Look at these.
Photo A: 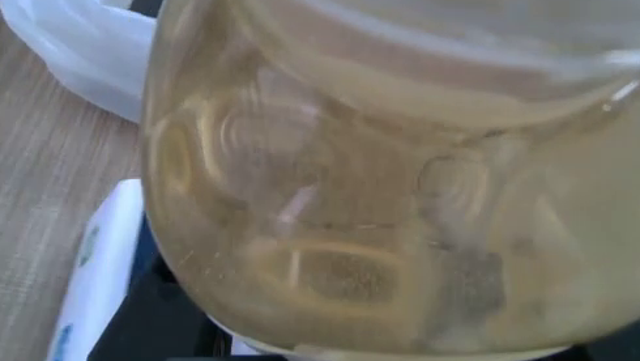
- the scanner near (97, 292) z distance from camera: 16 centimeters.
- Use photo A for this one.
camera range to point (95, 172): 24 centimeters.
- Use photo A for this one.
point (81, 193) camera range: 23 centimeters.
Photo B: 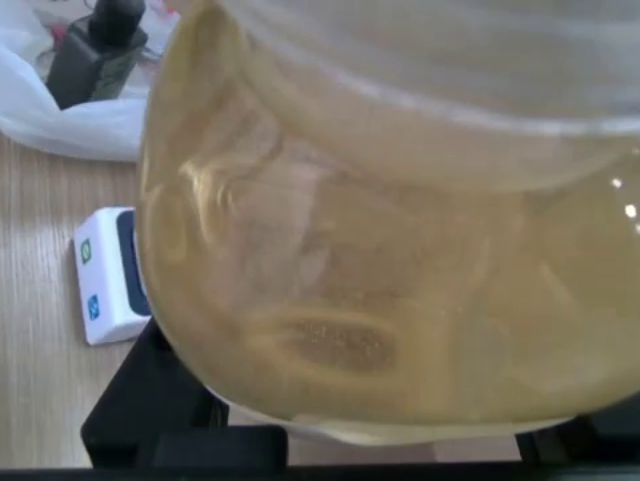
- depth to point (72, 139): 33 centimeters.
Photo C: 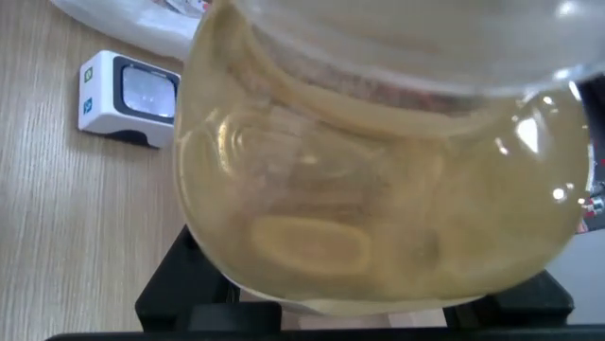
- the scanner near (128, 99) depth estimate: 38 centimeters.
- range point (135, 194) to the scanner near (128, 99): 12 centimeters.
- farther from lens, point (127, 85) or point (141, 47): Point (141, 47).
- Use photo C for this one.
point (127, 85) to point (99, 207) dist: 15 centimeters.
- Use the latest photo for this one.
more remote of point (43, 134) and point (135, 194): Point (135, 194).
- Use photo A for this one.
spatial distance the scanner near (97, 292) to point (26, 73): 16 centimeters.
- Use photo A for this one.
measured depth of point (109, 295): 16 centimeters.
